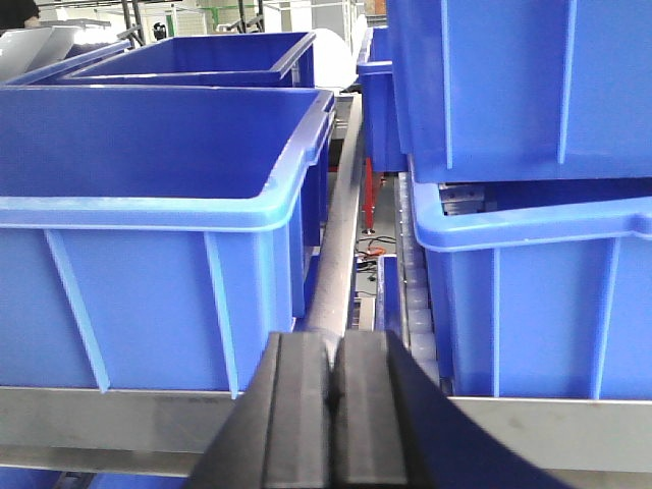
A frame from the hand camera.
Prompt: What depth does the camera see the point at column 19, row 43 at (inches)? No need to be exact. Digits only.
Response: 41

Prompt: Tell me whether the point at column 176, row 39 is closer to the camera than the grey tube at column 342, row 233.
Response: Nope

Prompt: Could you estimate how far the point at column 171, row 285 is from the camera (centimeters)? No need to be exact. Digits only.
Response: 33

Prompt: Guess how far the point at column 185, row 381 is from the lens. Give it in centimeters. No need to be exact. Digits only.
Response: 37

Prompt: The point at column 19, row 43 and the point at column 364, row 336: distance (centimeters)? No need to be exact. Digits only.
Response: 119

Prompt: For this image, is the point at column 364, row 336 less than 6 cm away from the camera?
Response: Nope

